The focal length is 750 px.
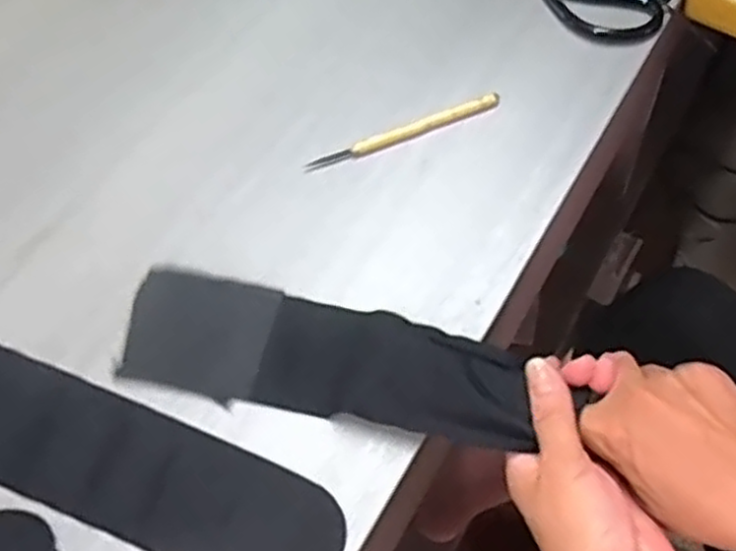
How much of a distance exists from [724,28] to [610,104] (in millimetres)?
146

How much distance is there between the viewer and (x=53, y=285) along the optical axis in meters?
0.523

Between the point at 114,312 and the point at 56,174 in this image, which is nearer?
the point at 114,312

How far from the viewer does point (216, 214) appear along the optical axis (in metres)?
0.531

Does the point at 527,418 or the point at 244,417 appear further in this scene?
the point at 244,417

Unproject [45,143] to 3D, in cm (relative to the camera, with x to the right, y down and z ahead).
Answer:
(-22.8, -9.6, 57.9)

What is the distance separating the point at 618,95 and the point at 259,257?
0.943 feet

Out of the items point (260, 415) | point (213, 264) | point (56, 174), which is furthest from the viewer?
point (56, 174)

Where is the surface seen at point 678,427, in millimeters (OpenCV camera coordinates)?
(151, 75, 353)

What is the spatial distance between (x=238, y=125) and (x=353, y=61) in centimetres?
9.9

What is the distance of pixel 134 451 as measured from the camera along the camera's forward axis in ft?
1.530

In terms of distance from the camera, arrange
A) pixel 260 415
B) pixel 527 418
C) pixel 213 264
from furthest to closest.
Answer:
pixel 213 264 → pixel 260 415 → pixel 527 418

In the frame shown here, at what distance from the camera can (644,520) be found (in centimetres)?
36.2

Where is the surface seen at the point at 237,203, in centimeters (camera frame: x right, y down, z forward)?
(-8.7, -5.0, 53.3)

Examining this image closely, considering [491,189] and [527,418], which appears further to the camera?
[491,189]

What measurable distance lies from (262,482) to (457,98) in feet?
0.975

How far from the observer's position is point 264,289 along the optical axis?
49.8cm

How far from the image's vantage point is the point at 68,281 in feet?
1.716

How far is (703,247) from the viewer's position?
1220 millimetres

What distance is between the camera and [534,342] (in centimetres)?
99.7

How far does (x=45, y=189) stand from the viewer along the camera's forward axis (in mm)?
559

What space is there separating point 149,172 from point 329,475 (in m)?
0.251

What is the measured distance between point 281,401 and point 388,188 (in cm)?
16.0
